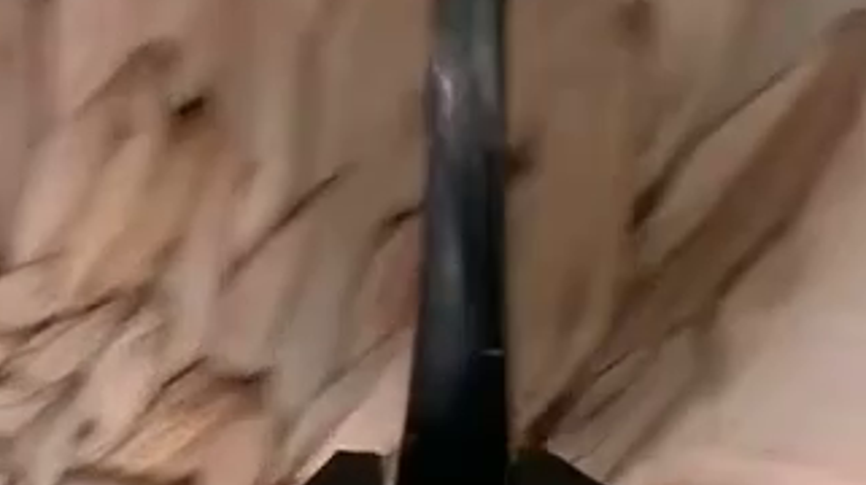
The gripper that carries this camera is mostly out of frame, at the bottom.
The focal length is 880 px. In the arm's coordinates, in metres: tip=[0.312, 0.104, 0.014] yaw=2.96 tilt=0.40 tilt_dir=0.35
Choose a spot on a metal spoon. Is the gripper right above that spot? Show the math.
Metal spoon: at (454, 235)
Spot straight below the gripper: (449, 470)
Offset right in the picture ≈ -0.002 m
Offset up in the picture ≈ 0.029 m
Picture right, in the arm's axes = (cos(yaw), sin(yaw)) = (cos(2.96), sin(2.96)) = (-0.984, 0.181)
Picture up, in the arm's axes = (-sin(yaw), cos(yaw)) = (-0.181, -0.984)
Move = offset right × picture right + offset up × picture up = -0.002 × (-0.984, 0.181) + 0.029 × (-0.181, -0.984) = (-0.003, -0.029) m
New position = tip + move = (0.312, 0.104) + (-0.003, -0.029) = (0.309, 0.075) m
Distance to move = √((-0.003)² + (-0.029)²) = 0.029 m
Lined up (within 0.02 m)? 0.029 ≥ 0.02, so no
